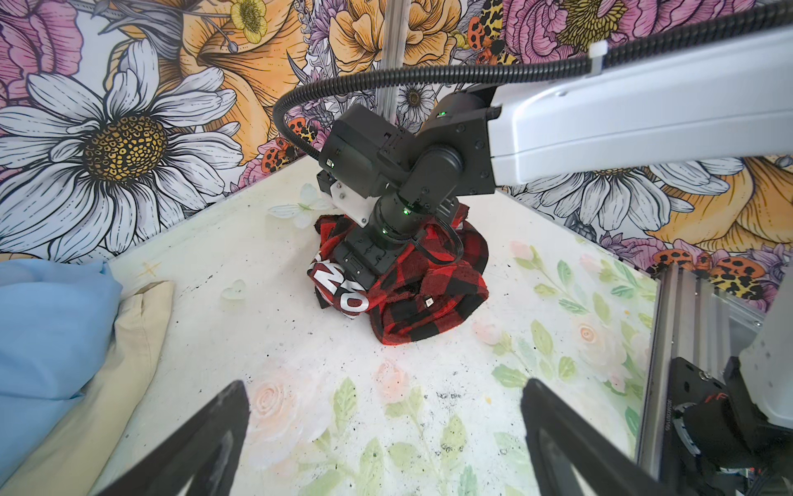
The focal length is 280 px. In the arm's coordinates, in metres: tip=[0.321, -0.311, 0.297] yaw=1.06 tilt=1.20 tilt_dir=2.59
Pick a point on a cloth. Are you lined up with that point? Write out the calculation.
Cloth: at (62, 469)
Where the gripper would land if it went straight down: (360, 473)
Error right in the picture ≈ -0.278 m
Error up in the picture ≈ 0.001 m
Picture right, in the arm's axes = (cos(yaw), sin(yaw)) = (cos(1.06), sin(1.06)) = (0.489, 0.872)
Picture up, in the arm's axes = (-sin(yaw), cos(yaw)) = (-0.872, 0.489)
Move = error right × picture right + error up × picture up = -0.278 × (0.489, 0.872) + 0.001 × (-0.872, 0.489) = (-0.137, -0.242) m
Goal = tip + move = (0.321, -0.311) + (-0.137, -0.242) = (0.184, -0.553) m
Length of the move = √((-0.137)² + (-0.242)²) = 0.278 m
Lined up (within 0.02 m)? 0.278 ≥ 0.02, so no
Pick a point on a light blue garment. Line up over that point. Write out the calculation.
Light blue garment: at (59, 300)
Where the gripper would land if it went straight down: (360, 473)
Error right in the picture ≈ -0.327 m
Error up in the picture ≈ 0.129 m
Picture right, in the arm's axes = (cos(yaw), sin(yaw)) = (cos(1.06), sin(1.06)) = (0.489, 0.872)
Picture up, in the arm's axes = (-sin(yaw), cos(yaw)) = (-0.872, 0.489)
Move = error right × picture right + error up × picture up = -0.327 × (0.489, 0.872) + 0.129 × (-0.872, 0.489) = (-0.272, -0.222) m
Goal = tip + move = (0.321, -0.311) + (-0.272, -0.222) = (0.049, -0.533) m
Length of the move = √((-0.272)² + (-0.222)²) = 0.351 m
Lined up to begin with (within 0.02 m)? 0.351 ≥ 0.02, so no
